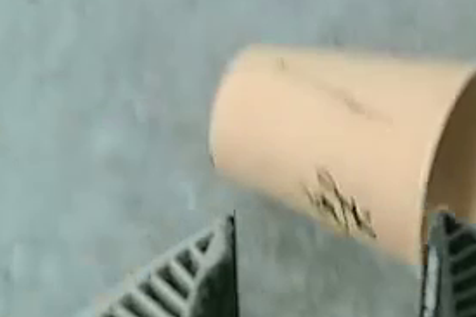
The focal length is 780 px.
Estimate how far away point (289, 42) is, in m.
0.33
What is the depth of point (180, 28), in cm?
34.5
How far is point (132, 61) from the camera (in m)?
0.34
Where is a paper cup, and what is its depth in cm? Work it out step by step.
Pixel: (352, 137)
Edge pixels: (348, 234), (365, 53)
Apparent size = √((365 − 348)² + (234 − 53)²) = 182 px
Actual size ≈ 5.8 cm
Depth = focal length × actual size / apparent size = 780 × 5.8 / 182 = 24.9 cm
